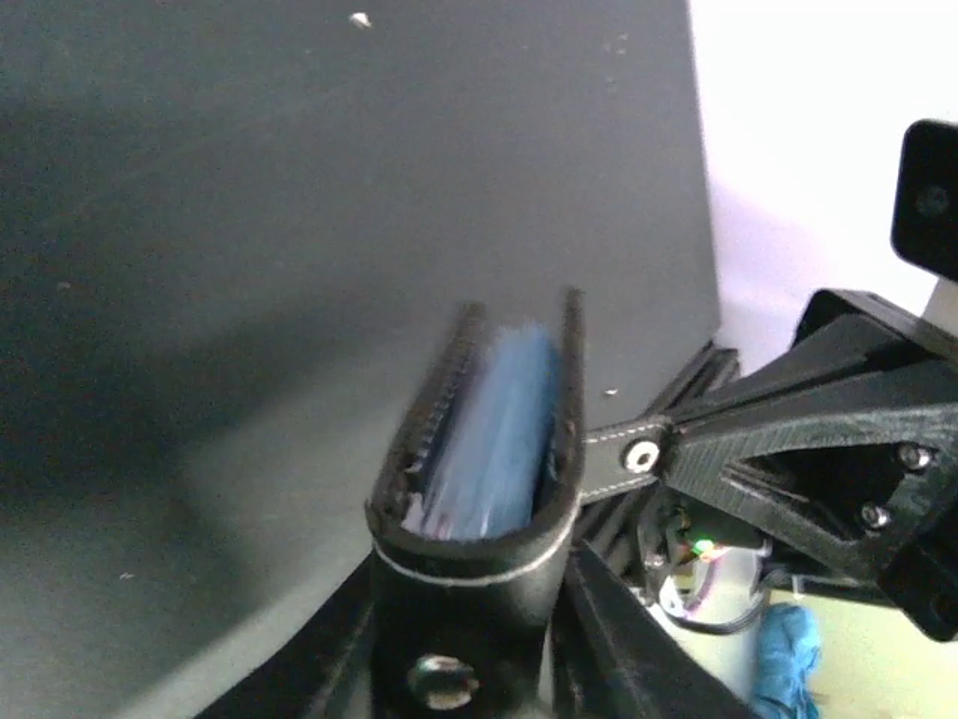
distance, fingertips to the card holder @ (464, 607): 0.03 metres
